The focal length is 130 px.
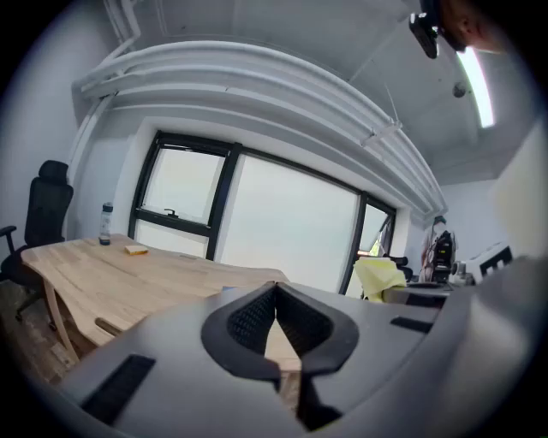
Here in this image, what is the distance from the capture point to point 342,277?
1.500m

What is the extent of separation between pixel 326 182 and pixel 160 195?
6.049 ft

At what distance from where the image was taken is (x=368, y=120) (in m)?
0.736

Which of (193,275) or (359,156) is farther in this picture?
(359,156)

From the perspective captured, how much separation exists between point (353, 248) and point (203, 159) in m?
2.026

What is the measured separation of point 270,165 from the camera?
131.5 centimetres

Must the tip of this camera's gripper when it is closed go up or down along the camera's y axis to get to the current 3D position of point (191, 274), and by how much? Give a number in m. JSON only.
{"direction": "down", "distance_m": 0.240}

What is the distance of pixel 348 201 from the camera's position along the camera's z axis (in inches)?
60.92

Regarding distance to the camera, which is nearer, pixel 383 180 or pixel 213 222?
pixel 213 222

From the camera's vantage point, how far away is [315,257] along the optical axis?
1443mm

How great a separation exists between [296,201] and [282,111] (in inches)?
34.56

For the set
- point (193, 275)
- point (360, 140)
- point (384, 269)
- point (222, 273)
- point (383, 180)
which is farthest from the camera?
point (383, 180)

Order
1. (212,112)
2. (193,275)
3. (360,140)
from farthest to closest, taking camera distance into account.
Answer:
(360,140)
(212,112)
(193,275)

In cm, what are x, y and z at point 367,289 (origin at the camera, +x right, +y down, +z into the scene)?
(15.3, 11.6, 16.5)

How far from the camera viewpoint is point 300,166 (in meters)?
1.332

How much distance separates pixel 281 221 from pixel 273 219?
0.278 feet

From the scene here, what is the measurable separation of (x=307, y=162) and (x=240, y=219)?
2.978 ft

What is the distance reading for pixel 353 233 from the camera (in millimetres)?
1540

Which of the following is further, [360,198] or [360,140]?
[360,198]

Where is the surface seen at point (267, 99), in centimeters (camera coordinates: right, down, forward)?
(-4.1, -93.5, 80.4)

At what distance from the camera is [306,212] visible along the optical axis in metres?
1.411

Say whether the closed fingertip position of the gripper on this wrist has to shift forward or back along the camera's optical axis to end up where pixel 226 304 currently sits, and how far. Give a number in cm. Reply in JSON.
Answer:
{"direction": "back", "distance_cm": 4.6}

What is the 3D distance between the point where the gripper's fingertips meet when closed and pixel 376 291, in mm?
166

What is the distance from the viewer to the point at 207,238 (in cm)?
113.9

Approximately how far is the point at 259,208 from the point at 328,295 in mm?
1242

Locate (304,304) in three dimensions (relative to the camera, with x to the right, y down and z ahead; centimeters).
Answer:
(2.0, 5.4, 7.1)

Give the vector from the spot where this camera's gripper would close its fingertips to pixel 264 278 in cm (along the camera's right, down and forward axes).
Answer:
(-6.2, 32.3, 65.0)
